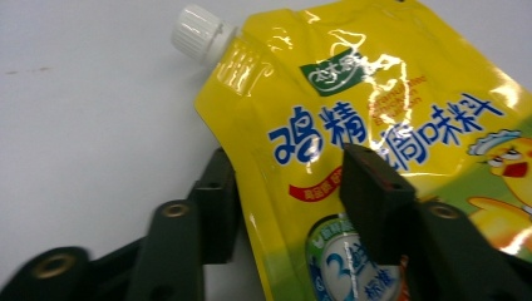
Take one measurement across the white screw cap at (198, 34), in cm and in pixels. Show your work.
Actual size ≈ 2.2 cm
Edges: (177, 21), (224, 49)
Size in pixels = √((224 - 177)² + (49 - 21)²) = 55 px
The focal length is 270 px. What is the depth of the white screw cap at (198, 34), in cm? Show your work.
Depth = focal length × actual size / size in pixels = 270 × 2.2 / 55 = 10.8 cm
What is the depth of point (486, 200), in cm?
9.6
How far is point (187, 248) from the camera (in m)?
0.055
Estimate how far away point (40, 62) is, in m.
0.133
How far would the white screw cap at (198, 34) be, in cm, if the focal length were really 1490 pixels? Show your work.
Depth = focal length × actual size / size in pixels = 1490 × 2.2 / 55 = 59.6 cm
